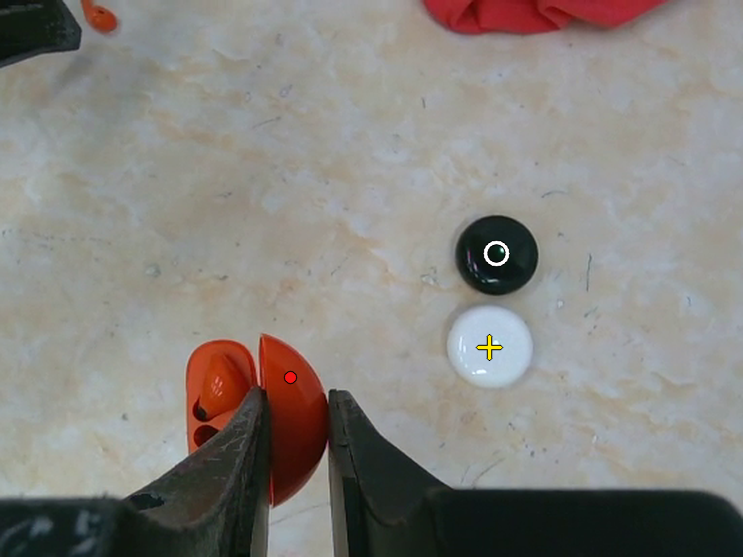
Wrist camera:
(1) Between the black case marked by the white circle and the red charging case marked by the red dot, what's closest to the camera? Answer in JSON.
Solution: {"value": "red charging case"}
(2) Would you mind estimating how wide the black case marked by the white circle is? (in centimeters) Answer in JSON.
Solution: {"value_cm": 4.8}
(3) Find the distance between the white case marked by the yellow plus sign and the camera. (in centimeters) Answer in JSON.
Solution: {"value_cm": 30.5}
